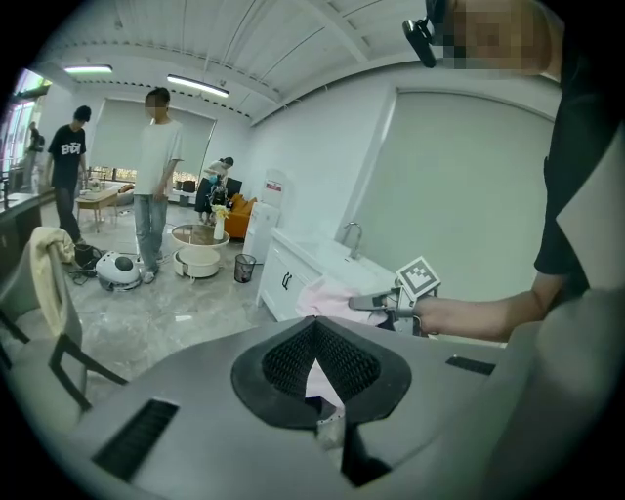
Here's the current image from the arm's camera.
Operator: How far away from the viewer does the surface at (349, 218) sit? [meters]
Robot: 1.37 m
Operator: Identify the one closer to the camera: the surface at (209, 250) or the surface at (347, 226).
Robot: The surface at (347, 226)
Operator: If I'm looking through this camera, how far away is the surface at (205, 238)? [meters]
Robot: 1.31 m
